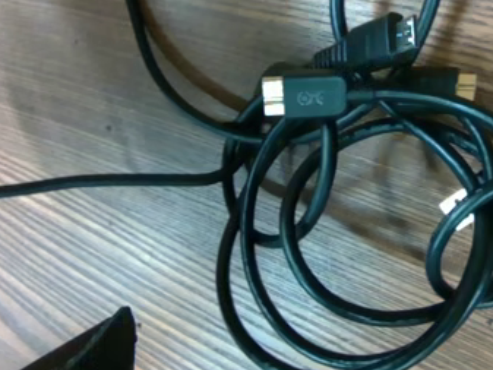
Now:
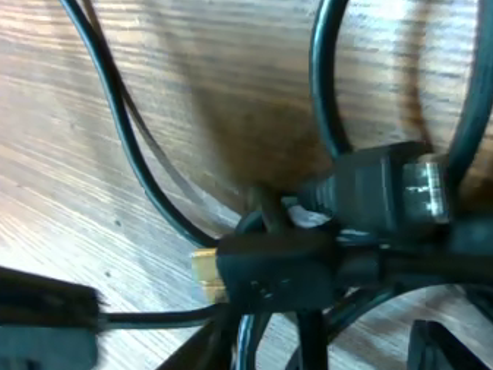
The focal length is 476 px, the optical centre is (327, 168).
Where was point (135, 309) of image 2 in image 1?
[109, 208]
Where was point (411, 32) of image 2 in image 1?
out of view
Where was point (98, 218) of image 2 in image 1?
[86, 126]
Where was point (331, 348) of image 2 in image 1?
[299, 208]
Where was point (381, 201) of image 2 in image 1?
[380, 46]
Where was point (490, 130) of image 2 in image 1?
[430, 39]
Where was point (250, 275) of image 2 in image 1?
[300, 85]
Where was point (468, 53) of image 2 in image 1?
out of view
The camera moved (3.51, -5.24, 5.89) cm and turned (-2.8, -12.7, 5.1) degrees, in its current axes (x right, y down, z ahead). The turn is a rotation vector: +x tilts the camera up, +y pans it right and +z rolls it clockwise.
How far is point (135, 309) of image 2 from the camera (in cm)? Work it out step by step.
Match in image 1: (109, 208)
Lens distortion: small
Without the rotation = (109, 208) rotated by (2.8, 12.7, -5.1) degrees = (230, 196)
Parallax in y = 196 − 309 = -113 px
Pixels from centre = 196 − 168 = 28 px
Depth = (focal length × move down − pixels from centre × move ahead) ÷ parallax = (476 × (-5.24) − 28 × 5.89) ÷ (-113) = (-2494.24 − 164.92) ÷ (-113) = -2659.16 ÷ (-113) = 23.5 cm
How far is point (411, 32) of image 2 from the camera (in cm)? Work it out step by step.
Match in image 1: out of view, so can't triangulate
Depth ≈ 10.8 cm
